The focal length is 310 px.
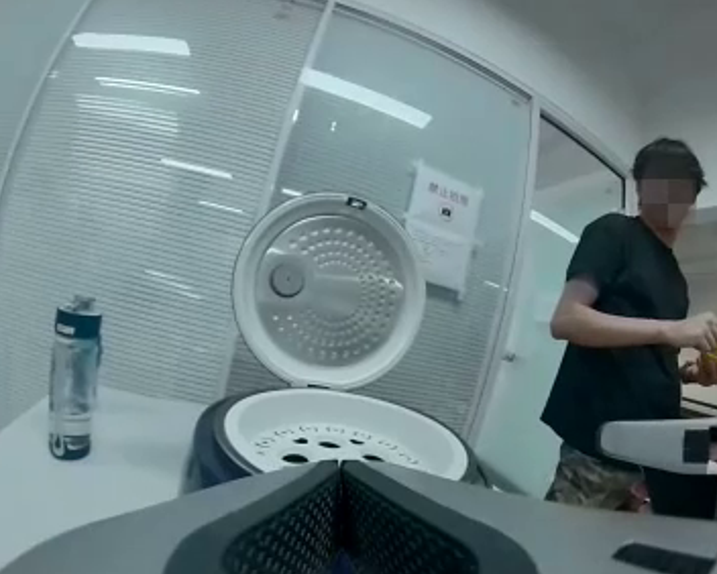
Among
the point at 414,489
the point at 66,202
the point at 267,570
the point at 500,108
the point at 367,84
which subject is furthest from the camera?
the point at 500,108

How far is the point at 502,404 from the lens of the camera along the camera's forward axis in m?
1.402

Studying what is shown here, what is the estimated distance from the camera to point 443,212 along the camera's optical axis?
1228mm

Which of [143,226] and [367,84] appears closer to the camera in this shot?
[143,226]

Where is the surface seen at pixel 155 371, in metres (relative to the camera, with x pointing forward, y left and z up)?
(0.925, 0.707, -0.290)

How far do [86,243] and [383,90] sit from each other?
4.222 ft

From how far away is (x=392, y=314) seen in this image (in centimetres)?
44.4

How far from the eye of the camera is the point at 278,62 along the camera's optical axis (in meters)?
1.056

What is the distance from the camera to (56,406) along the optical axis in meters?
0.323

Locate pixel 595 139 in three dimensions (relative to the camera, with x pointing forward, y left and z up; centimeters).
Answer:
(153.7, -142.8, 90.3)

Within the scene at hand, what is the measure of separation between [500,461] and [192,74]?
2.258 metres

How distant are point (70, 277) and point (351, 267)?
1.092 meters

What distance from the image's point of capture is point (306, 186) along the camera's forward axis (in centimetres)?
108.6

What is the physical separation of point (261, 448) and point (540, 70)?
2.130 metres

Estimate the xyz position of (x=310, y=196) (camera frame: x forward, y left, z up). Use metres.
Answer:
(0.393, 0.062, 0.119)

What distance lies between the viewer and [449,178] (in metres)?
1.241

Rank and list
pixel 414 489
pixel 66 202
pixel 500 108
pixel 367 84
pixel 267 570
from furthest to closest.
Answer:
pixel 500 108 → pixel 367 84 → pixel 66 202 → pixel 414 489 → pixel 267 570

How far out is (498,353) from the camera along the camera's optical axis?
1.283 m

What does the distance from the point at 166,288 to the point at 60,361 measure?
0.669 m

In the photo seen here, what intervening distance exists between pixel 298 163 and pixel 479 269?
850 mm

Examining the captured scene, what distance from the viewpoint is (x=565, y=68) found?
148.7 cm

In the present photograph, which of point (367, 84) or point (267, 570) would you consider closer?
point (267, 570)

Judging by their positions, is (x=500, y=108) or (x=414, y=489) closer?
(x=414, y=489)
